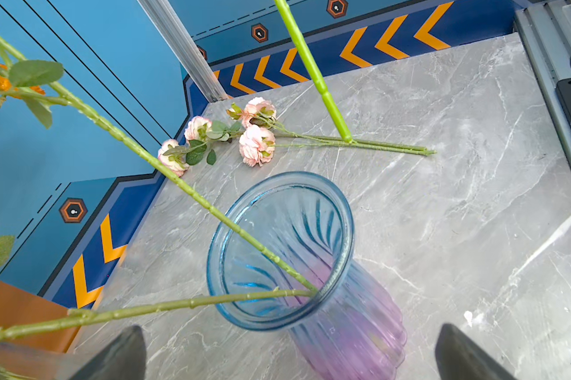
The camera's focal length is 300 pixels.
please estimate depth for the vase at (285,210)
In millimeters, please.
223 millimeters
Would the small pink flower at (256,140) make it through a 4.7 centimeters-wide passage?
no
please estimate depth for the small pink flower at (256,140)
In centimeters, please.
56.8 centimeters
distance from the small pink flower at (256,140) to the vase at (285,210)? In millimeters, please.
360 millimeters
